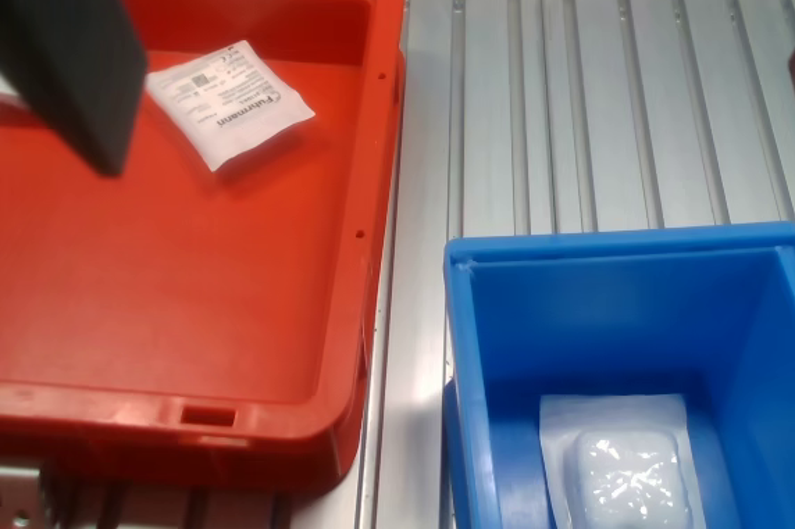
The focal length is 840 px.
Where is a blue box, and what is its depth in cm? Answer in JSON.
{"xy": [712, 314], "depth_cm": 39.3}
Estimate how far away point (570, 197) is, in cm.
51.6
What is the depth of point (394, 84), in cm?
47.0
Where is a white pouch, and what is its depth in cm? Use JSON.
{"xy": [619, 465], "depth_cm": 38.8}
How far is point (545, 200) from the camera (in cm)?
51.4
